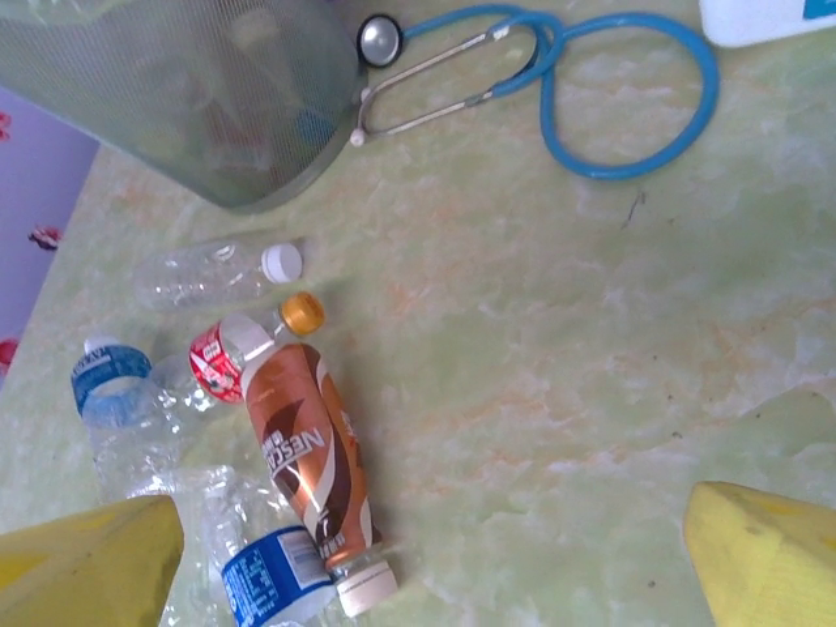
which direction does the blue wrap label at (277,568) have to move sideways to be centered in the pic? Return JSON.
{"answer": "right"}

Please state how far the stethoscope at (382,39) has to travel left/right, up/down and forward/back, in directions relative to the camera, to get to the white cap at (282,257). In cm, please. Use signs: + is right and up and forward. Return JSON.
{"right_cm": -7.6, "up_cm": -20.3, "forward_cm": -4.8}

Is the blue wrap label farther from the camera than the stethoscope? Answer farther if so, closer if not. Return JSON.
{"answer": "closer"}

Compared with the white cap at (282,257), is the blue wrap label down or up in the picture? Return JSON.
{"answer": "down"}

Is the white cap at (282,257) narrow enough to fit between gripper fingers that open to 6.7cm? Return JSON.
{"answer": true}

